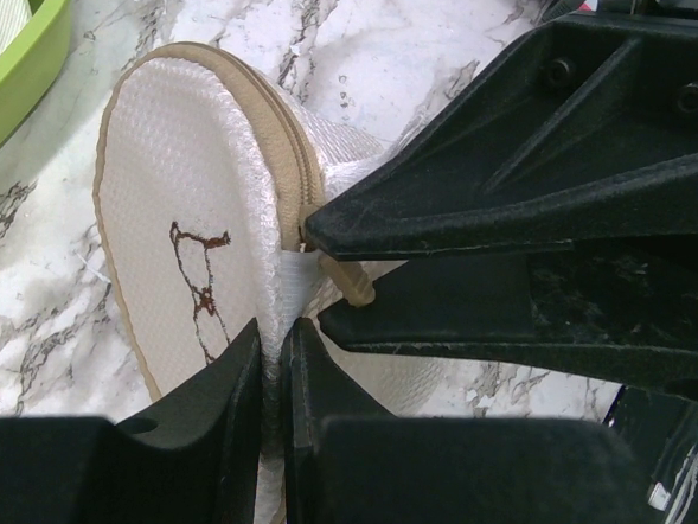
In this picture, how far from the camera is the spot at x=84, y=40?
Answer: 31.2cm.
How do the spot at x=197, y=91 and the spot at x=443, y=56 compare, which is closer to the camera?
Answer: The spot at x=197, y=91.
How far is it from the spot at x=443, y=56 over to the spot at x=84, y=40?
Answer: 24.2cm.
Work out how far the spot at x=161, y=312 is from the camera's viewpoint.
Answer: 20.1cm.
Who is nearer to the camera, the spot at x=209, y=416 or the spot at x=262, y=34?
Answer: The spot at x=209, y=416.
